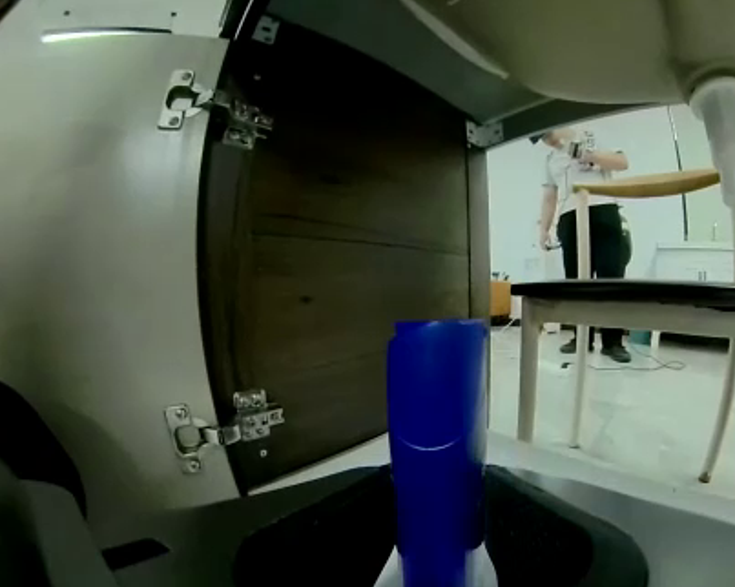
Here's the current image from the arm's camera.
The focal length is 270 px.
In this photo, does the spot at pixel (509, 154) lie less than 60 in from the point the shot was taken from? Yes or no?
no
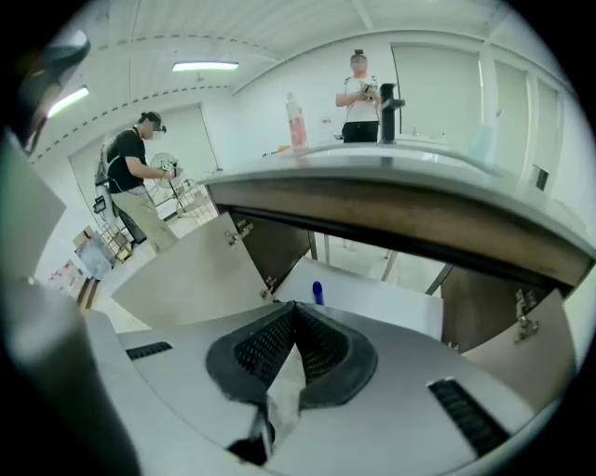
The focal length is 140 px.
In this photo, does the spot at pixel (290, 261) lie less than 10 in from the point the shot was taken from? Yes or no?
no
